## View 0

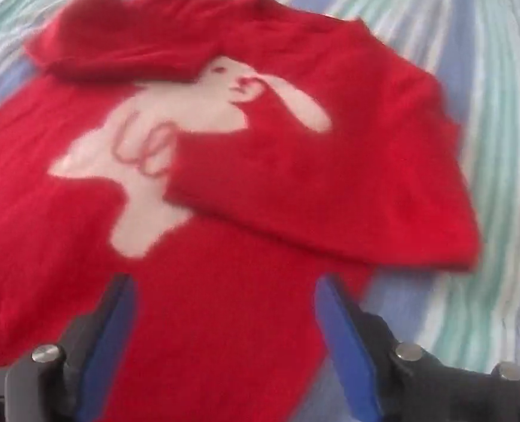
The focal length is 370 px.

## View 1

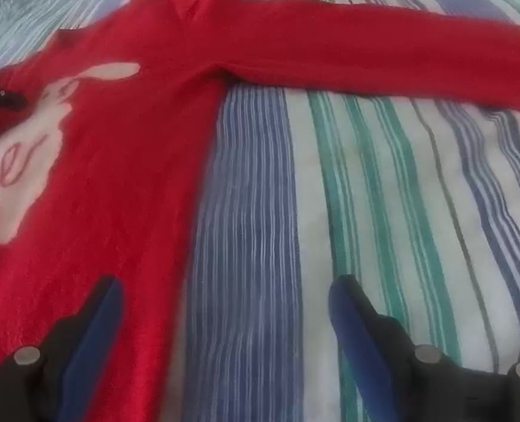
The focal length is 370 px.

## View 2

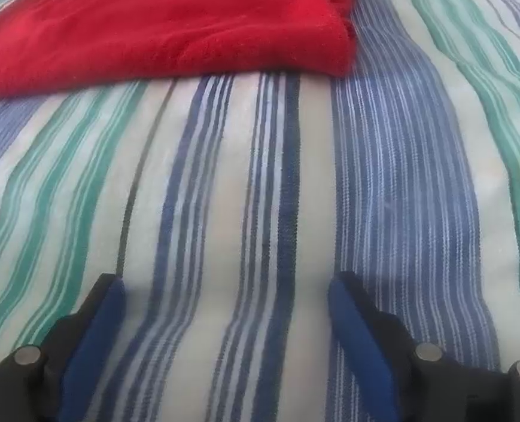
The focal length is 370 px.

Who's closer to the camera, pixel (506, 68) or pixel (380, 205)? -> Pixel (380, 205).
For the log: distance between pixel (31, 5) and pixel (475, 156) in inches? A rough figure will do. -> 16 in.
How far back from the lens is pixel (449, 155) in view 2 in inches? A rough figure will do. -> 5 in.
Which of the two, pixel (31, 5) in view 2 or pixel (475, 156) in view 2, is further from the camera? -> Pixel (31, 5) in view 2.
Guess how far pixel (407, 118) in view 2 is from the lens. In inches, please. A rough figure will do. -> 5 in.
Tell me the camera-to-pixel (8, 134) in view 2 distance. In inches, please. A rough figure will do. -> 6 in.
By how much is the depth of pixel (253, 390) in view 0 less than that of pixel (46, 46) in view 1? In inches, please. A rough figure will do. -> 8 in.
